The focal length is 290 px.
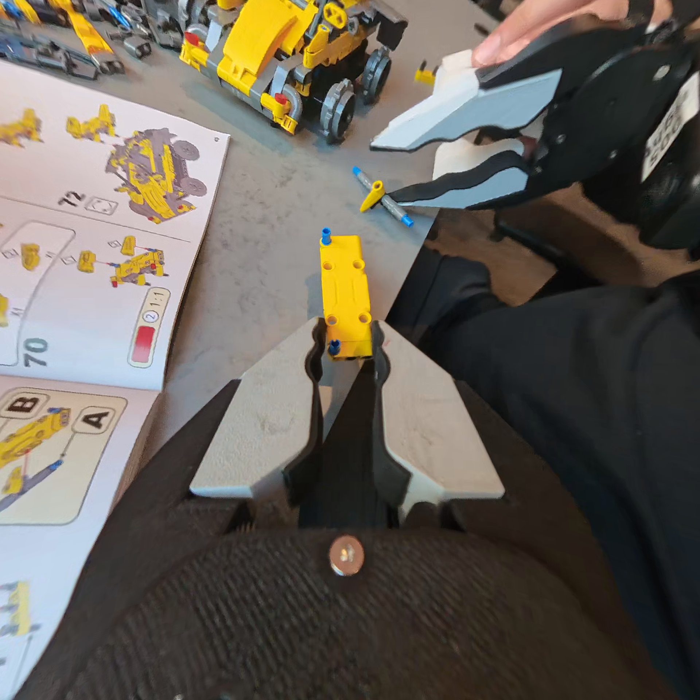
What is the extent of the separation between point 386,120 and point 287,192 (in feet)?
0.494

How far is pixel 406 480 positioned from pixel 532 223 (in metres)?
0.410

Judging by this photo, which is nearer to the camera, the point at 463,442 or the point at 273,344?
the point at 463,442

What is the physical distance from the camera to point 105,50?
194mm

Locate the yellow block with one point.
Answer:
(345, 291)

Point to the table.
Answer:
(265,212)

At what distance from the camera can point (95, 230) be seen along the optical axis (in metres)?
0.144

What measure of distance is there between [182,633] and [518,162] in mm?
262

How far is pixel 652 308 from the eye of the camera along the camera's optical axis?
0.174 m

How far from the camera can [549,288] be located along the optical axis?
44.7 cm

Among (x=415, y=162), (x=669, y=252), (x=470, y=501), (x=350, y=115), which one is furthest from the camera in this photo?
(x=669, y=252)

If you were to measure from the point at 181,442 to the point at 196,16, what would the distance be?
0.290 m

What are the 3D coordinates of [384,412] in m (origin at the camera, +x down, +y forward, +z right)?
(0.018, 0.082, 0.010)

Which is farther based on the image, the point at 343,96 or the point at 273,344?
the point at 343,96

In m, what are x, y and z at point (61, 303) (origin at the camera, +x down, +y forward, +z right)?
(-0.020, 0.122, -0.120)

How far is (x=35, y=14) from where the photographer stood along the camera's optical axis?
0.185 meters

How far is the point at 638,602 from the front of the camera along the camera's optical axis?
0.118 metres

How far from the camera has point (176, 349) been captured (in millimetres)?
144

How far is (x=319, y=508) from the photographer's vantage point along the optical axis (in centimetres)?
14.4
